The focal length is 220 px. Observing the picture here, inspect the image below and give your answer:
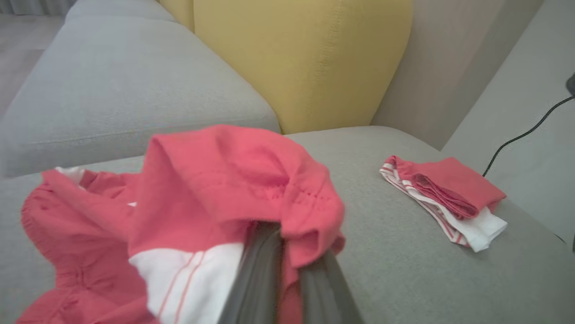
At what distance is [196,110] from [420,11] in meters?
0.64

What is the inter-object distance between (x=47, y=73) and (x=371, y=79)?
0.79m

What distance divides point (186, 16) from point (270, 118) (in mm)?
1172

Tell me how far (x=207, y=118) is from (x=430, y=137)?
0.61 metres

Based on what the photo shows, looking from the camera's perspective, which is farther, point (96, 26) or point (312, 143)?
point (96, 26)

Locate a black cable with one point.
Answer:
[521,136]

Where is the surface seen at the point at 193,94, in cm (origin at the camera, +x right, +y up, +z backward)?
(-21.9, 18.0, -51.0)

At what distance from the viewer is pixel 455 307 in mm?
218

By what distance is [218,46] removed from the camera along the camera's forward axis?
37.37 inches

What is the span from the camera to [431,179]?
1.042 feet

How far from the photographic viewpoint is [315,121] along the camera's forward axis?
59.5 cm

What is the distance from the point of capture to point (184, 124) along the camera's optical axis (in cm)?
45.4

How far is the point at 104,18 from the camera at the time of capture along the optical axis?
90.6 cm

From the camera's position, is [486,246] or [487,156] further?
[487,156]

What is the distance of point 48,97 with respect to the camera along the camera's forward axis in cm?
39.7

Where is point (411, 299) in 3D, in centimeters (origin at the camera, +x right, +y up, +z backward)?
(12.2, -12.6, -21.1)

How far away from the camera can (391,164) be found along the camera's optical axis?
35.2 cm

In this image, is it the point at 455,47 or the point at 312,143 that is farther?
the point at 455,47

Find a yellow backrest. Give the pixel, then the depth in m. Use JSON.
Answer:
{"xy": [305, 59], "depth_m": 0.516}

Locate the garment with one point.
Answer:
(215,188)
